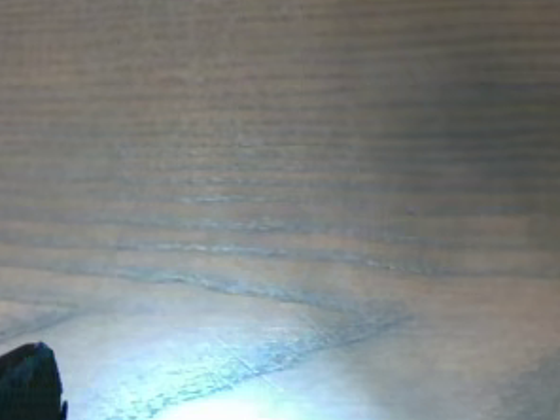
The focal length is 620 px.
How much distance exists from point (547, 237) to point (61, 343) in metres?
0.171

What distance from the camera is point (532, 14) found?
0.196 m

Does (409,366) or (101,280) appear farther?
(101,280)

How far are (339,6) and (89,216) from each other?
11.6 centimetres

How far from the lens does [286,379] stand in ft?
0.684

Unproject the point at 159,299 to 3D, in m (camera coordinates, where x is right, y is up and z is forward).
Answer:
(-0.040, -0.031, 0.220)

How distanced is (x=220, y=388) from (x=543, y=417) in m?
0.106

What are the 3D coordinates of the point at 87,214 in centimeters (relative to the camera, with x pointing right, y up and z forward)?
(-6.7, -0.1, 22.8)

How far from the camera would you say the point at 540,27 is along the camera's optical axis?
0.642ft

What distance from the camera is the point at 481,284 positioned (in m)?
0.196

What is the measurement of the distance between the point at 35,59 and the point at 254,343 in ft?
0.435

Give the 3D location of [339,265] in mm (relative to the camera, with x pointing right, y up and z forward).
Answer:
(21, -19, 207)

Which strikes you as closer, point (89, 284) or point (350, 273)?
point (350, 273)

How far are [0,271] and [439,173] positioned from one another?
6.31 inches

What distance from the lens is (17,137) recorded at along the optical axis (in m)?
0.237

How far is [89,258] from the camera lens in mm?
227

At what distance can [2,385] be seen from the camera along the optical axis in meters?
0.085

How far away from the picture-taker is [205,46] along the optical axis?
0.729ft

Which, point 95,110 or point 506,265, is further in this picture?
point 95,110

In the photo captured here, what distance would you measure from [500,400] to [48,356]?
14.7cm

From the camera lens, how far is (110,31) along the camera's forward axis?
231 mm
